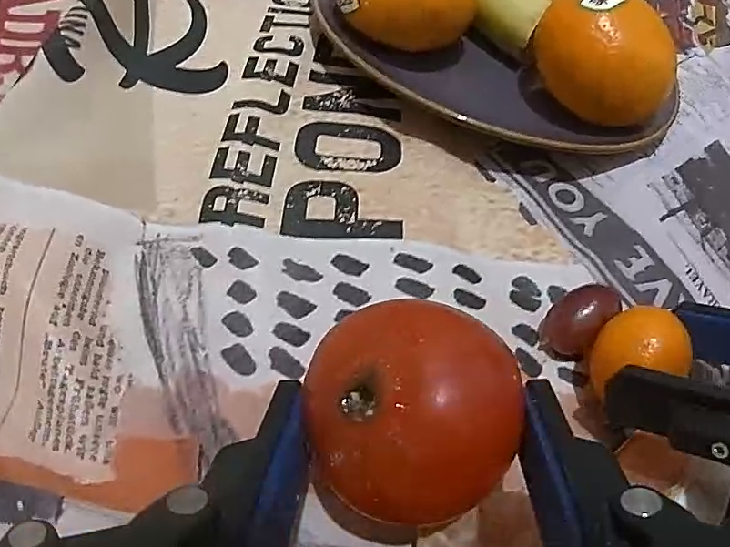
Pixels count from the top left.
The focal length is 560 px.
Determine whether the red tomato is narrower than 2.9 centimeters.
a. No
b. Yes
a. No

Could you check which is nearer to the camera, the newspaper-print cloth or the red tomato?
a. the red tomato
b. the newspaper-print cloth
a. the red tomato

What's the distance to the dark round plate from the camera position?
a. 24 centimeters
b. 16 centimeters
a. 24 centimeters

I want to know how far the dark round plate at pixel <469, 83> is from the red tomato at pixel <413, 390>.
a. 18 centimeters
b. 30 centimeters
a. 18 centimeters

